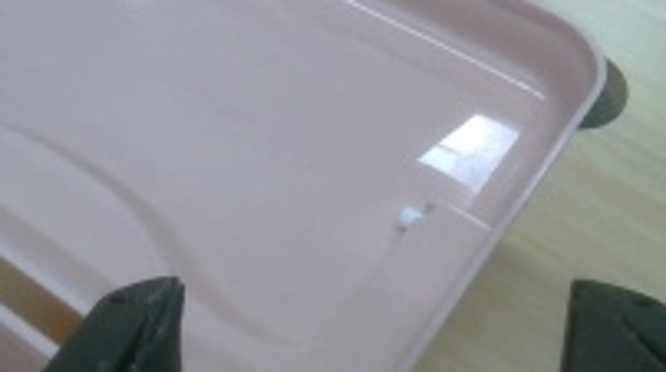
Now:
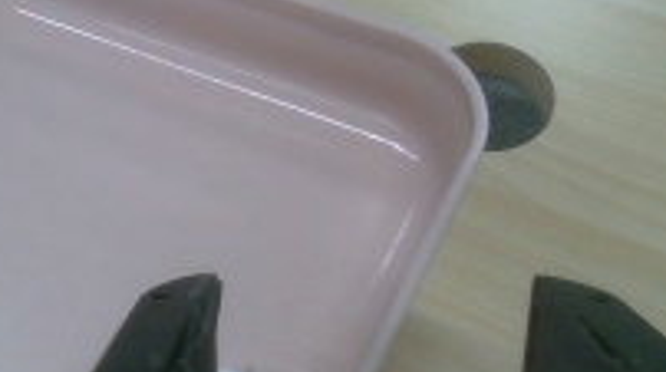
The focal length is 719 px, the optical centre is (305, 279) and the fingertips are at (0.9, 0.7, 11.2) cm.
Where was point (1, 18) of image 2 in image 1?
out of view
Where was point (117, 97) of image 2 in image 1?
[329, 22]
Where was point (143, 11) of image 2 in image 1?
out of view
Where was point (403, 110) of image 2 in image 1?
[542, 67]
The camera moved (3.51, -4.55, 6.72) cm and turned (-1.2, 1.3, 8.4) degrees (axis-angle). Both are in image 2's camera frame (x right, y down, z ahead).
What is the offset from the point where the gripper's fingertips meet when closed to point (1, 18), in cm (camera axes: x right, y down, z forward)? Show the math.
Match in image 1: out of view, so can't triangulate
Depth by eye ≈ 18.3 cm
Right of the camera = (x - centre x) × depth / focal length = (1 - 305) × 18.3 / 719 = -7.7 cm
Down from the camera = (y - centre y) × depth / focal length = (18 - 279) × 18.3 / 719 = -6.6 cm
Offset = (right, down, depth) - fingertips = (-7.7, -6.6, 18.3) - (0.9, 0.7, 11.2) = (-8.6, -7.3, 7.1) cm
Between the fingers? no
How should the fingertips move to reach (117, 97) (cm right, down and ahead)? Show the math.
Match in image 1: (329, 22)
Lens distortion: small
Without the rotation = (329, 22) rotated by (1.2, -1.3, -8.4) degrees = (274, 5)
Disparity in x = 274 - 117 = 157 px
Pixels from centre = 274 - 305 = -31 px
Depth = (focal length × move right - pixels from centre × move ahead) / disparity = (719 × 3.51 - (-31) × 6.72) / 157 = (2523.69 - (-208.32)) / 157 = 2732.01 / 157 = 17.4 cm
Right of the camera = (x - centre x) × depth / focal length = (117 - 305) × 17.4 / 719 = -4.5 cm
Down from the camera = (y - centre y) × depth / focal length = (97 - 279) × 17.4 / 719 = -4.4 cm
Offset = (right, down, depth) - fingertips = (-4.5, -4.4, 17.4) - (0.9, 0.7, 11.2) = (-5.4, -5.1, 6.2) cm
Between the fingers? no
